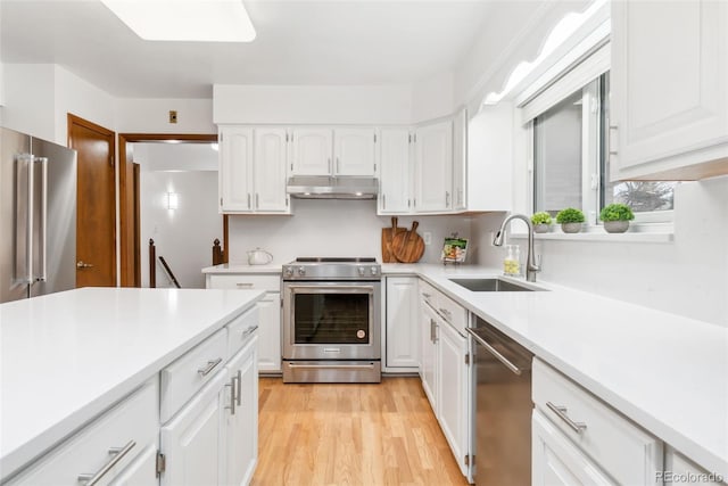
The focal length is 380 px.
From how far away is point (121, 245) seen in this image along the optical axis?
3668 mm

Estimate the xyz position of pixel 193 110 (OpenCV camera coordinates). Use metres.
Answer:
(-1.64, -1.27, 3.68)

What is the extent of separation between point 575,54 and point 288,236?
2.67 m

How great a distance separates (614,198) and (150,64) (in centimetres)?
324

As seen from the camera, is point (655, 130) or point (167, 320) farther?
point (167, 320)

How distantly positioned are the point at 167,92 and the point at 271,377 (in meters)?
2.72

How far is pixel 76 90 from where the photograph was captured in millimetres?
3176

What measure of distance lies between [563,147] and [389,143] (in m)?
1.45

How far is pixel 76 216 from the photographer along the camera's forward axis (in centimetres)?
310

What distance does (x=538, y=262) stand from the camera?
2.24m

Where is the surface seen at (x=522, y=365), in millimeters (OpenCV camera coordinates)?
(476, 368, 1142)

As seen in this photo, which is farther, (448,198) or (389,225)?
(389,225)

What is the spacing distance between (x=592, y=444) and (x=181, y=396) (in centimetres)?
98

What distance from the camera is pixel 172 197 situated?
6707 mm

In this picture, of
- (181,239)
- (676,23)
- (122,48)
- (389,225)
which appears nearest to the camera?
(676,23)

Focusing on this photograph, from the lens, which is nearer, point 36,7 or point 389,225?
point 36,7

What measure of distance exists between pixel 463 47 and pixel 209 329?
2460mm

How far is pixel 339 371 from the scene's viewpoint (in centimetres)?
299

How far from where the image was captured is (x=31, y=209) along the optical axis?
242cm

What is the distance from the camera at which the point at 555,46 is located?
181 cm

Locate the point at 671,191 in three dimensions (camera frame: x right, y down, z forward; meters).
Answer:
(1.17, -0.20, 1.45)

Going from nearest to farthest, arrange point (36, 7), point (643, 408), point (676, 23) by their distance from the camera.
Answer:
1. point (643, 408)
2. point (676, 23)
3. point (36, 7)

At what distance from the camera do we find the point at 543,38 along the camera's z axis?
163 centimetres
